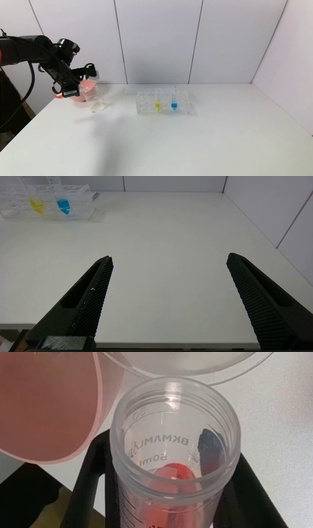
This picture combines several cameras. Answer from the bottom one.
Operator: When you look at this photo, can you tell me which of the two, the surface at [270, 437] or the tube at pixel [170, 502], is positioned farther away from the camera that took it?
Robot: surface at [270, 437]
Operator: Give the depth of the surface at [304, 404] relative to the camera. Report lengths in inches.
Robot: 8.8
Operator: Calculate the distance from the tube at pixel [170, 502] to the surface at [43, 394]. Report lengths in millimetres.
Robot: 208
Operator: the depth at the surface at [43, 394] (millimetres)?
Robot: 276
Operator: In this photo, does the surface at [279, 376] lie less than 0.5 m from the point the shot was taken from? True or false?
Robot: true
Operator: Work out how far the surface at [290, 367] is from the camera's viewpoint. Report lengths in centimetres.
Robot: 21.6
